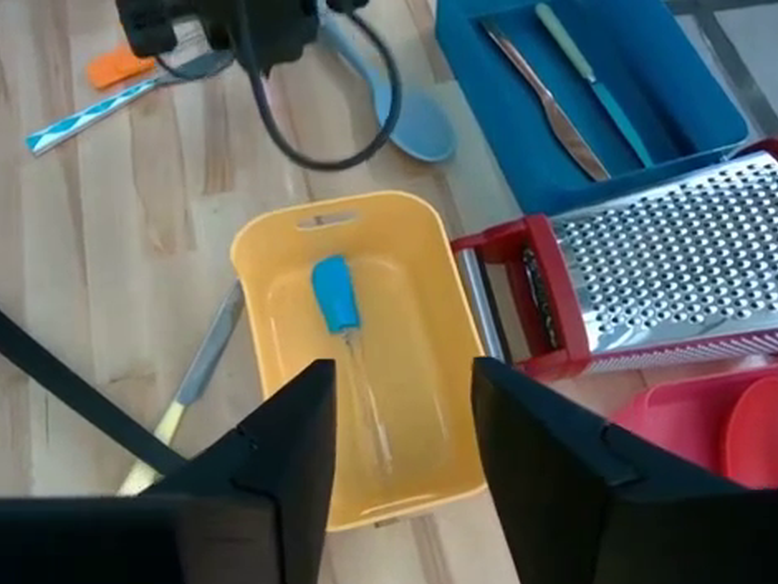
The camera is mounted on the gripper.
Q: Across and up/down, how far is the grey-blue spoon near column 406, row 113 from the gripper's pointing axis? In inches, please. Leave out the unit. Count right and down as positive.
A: 1.1, -1.5
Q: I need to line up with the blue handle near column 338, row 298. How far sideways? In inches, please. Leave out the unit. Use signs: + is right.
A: -1.2
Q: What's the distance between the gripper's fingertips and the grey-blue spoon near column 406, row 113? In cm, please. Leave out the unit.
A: 41.2
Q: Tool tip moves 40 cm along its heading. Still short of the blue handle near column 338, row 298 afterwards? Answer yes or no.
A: no
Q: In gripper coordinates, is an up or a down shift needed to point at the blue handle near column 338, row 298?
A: down
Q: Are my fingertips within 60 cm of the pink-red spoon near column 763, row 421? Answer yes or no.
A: yes
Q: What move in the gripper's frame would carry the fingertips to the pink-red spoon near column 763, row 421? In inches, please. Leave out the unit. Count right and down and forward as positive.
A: 11.1, 6.6, 9.4
